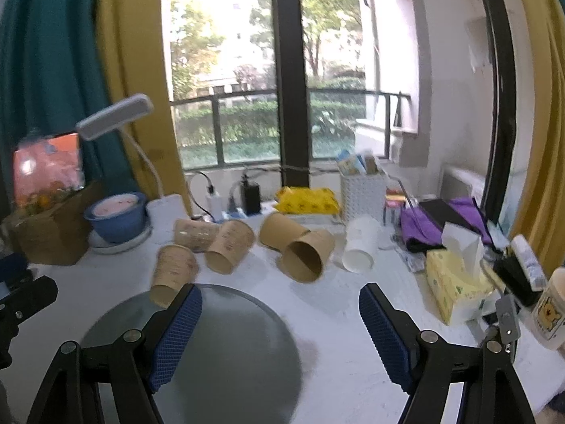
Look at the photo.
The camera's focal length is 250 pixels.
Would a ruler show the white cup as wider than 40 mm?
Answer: Yes
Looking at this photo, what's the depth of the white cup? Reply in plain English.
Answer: The camera depth at the white cup is 373 mm.
